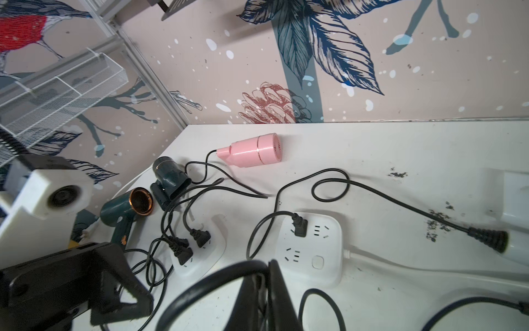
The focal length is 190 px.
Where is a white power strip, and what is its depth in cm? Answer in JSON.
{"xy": [307, 256], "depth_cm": 27.4}
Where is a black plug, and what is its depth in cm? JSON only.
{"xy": [300, 223], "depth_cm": 28.5}
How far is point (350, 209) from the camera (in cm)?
32.7
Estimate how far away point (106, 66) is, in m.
0.578
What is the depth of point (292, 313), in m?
0.062
